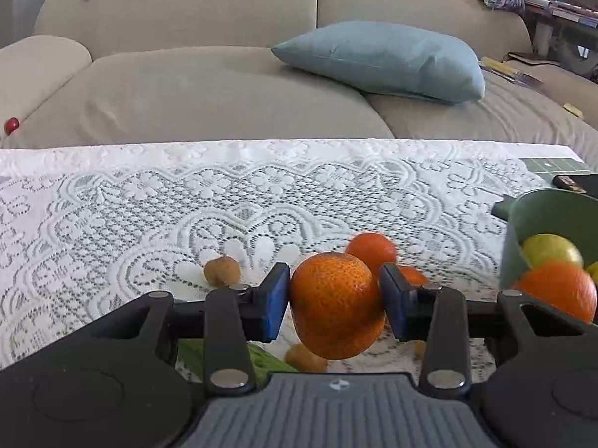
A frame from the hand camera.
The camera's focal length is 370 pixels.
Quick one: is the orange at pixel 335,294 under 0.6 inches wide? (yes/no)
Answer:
No.
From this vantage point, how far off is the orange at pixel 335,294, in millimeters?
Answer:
130
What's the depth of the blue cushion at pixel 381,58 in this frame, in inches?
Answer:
28.1
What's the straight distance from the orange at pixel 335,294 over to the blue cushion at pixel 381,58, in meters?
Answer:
0.659
